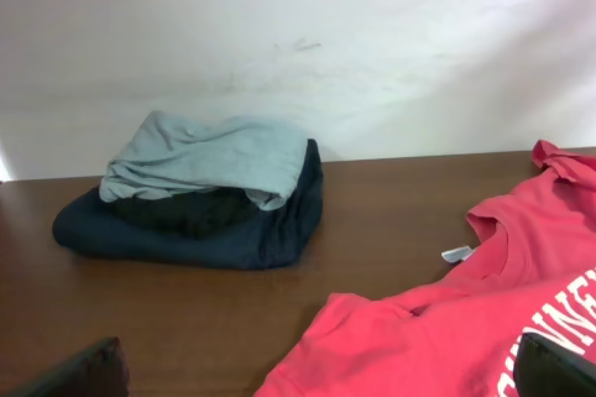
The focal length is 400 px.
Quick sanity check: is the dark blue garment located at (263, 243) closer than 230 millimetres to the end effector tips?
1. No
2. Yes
1
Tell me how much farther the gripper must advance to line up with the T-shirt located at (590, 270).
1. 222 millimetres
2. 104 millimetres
1
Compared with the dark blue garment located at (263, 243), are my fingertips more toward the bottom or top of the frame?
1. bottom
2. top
1
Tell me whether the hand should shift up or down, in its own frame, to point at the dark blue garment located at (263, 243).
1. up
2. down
2
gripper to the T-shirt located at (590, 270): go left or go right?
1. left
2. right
2
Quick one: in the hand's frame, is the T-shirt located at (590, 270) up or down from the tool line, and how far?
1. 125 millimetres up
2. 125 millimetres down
2
